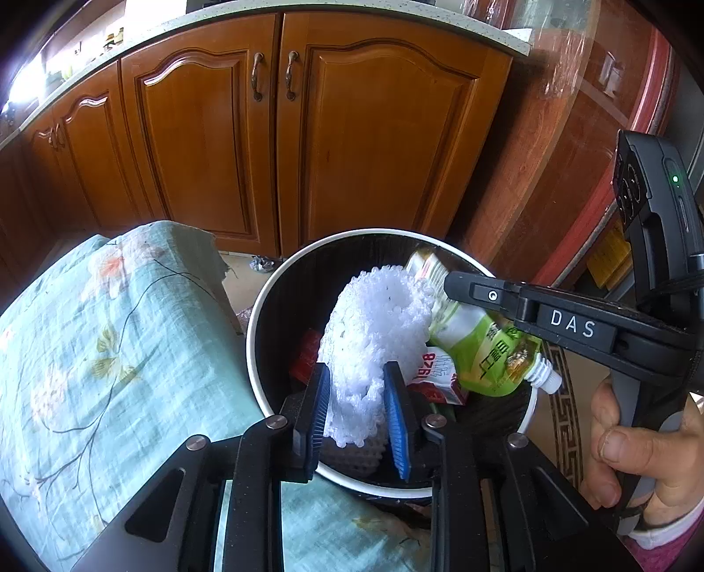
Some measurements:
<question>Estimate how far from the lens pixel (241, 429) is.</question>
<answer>13.5 centimeters, roughly.</answer>
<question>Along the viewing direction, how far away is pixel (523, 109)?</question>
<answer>The camera is 40.3 centimeters from pixel (523, 109).</answer>
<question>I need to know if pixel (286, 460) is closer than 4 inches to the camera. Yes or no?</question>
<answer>Yes.</answer>
